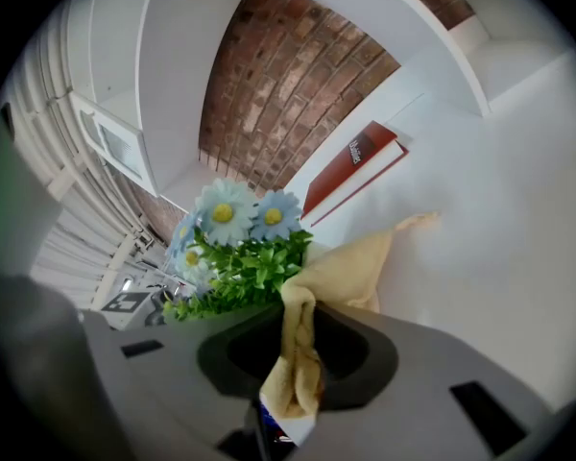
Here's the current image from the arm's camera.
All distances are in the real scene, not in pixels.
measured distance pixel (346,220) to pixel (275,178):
49.4 centimetres
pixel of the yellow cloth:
(346,269)
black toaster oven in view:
nope
